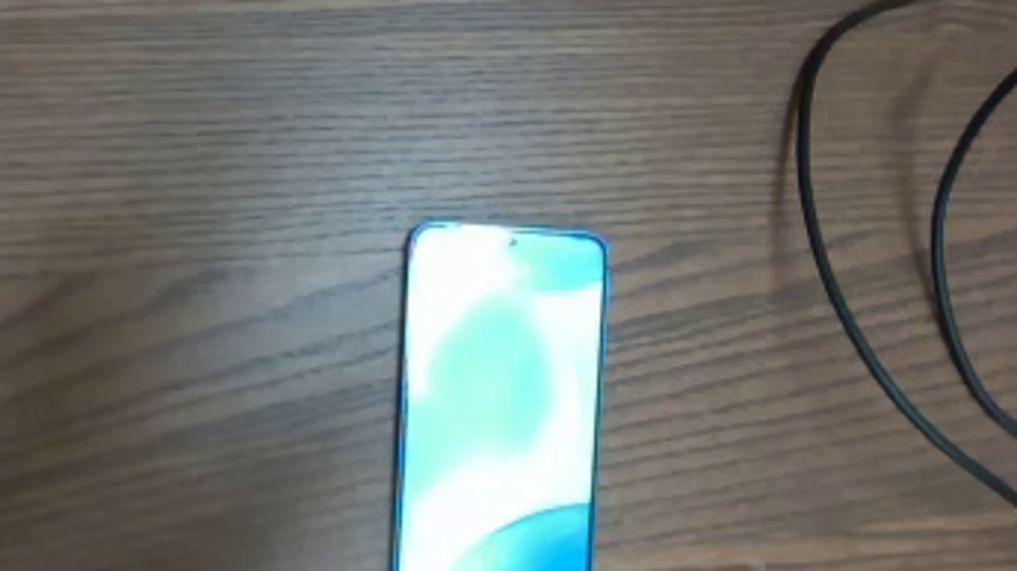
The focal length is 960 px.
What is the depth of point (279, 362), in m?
0.35
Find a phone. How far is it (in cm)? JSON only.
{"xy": [509, 285], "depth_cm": 35.3}
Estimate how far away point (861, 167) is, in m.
0.38
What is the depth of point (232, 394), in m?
0.35
